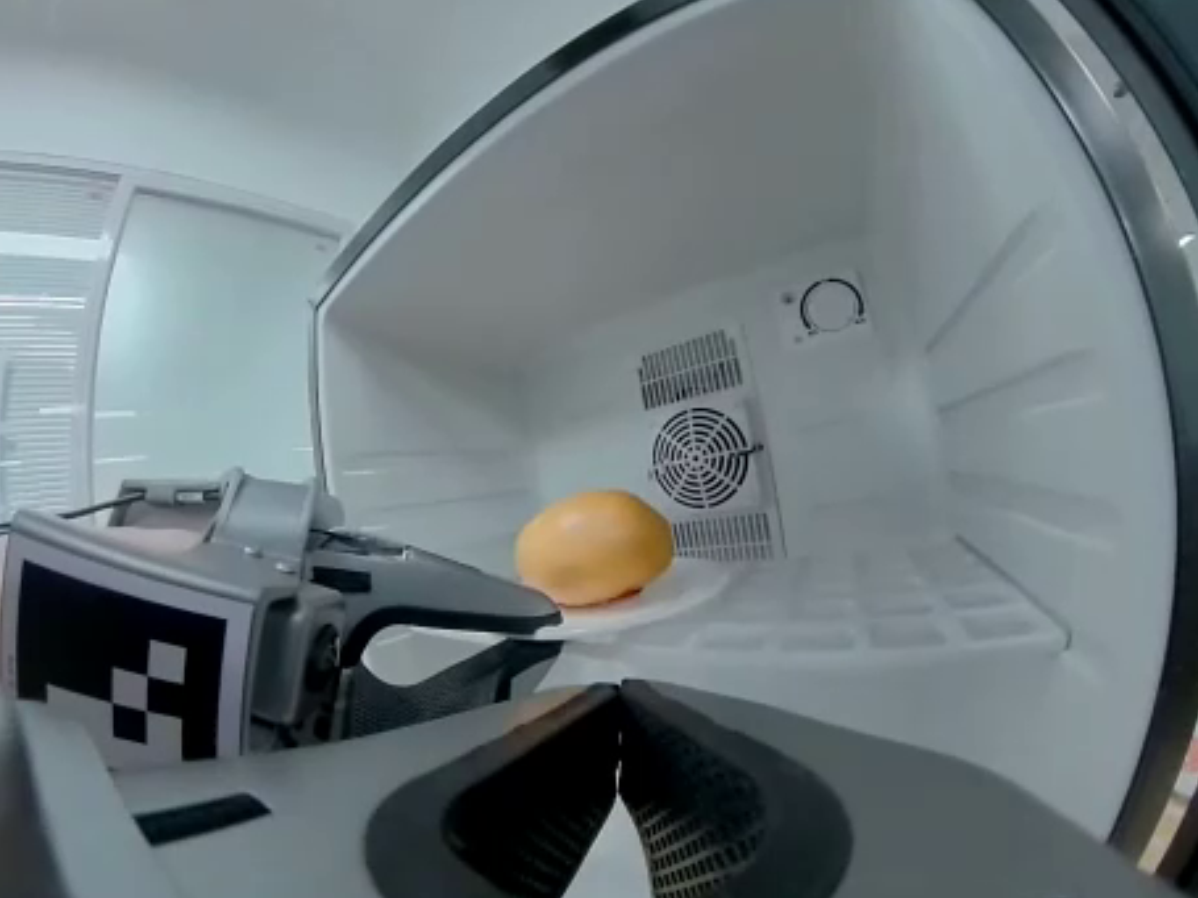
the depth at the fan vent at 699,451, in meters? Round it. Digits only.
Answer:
0.32
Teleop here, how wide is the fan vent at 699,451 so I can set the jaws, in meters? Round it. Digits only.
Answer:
0.08
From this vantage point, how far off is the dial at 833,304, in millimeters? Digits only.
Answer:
258
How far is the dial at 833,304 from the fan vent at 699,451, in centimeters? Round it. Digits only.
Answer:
15
